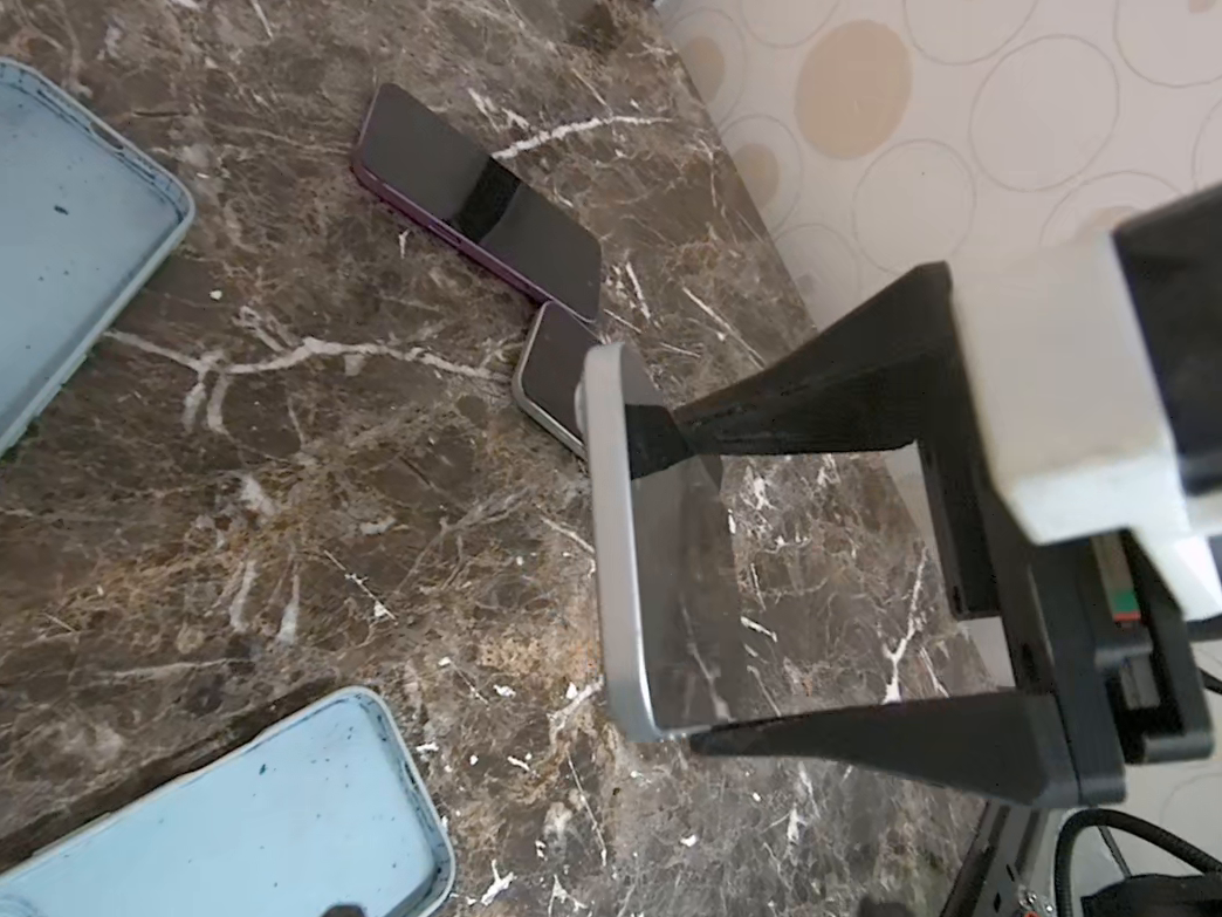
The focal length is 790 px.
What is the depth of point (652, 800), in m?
0.352
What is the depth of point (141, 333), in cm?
27.2
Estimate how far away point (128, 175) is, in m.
0.288
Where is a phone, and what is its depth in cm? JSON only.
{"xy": [418, 164], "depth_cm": 39.0}
